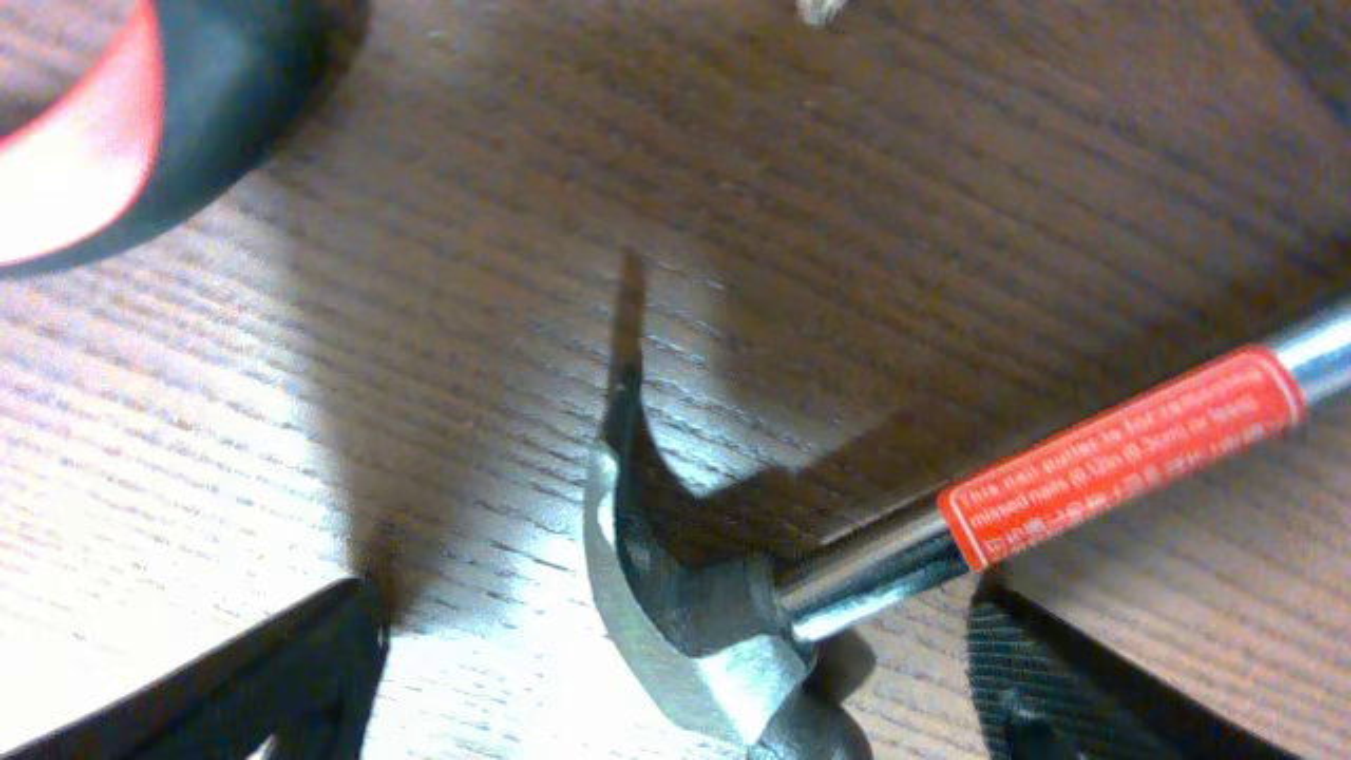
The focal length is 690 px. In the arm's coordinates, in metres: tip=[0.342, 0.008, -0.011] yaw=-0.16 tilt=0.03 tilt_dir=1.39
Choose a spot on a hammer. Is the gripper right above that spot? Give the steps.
Hammer: pixel (720, 625)
Spot straight below the gripper: (674, 623)
Offset right in the picture ≈ 0.005 m
Offset up in the picture ≈ 0.011 m
Picture right, in the arm's axes = (cos(yaw), sin(yaw)) = (cos(-0.16), sin(-0.16)) = (0.987, -0.159)
Picture up, in the arm's axes = (-sin(yaw), cos(yaw)) = (0.159, 0.987)
Move = offset right * picture right + offset up * picture up = 0.005 * (0.987, -0.159) + 0.011 * (0.159, 0.987) = (0.007, 0.010) m
Goal = tip + move = (0.342, 0.008) + (0.007, 0.010) = (0.349, 0.018) m
Length of the move = sqrt(0.007^2 + 0.010^2) = 0.012 m
Lined up (within 0.02 m)? 0.012 < 0.02, so yes
